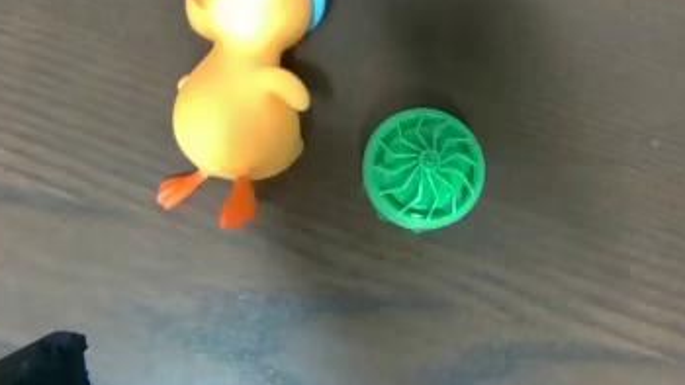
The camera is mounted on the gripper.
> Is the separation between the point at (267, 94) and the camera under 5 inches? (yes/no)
No
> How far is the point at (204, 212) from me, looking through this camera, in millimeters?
Roughly 285 millimeters
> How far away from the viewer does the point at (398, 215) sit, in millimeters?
Roughly 263 millimeters
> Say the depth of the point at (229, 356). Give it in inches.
Roughly 10.9 inches
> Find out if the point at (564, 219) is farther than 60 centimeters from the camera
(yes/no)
No
